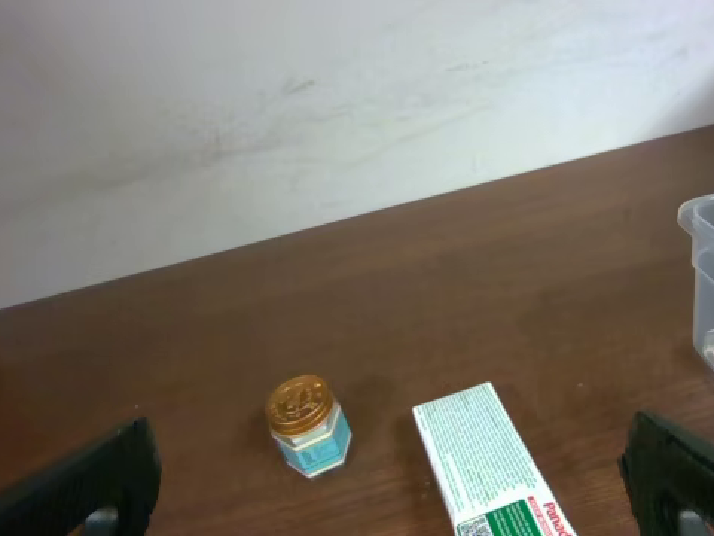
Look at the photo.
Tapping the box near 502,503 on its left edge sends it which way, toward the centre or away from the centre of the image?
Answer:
away from the centre
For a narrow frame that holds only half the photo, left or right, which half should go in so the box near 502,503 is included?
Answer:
right
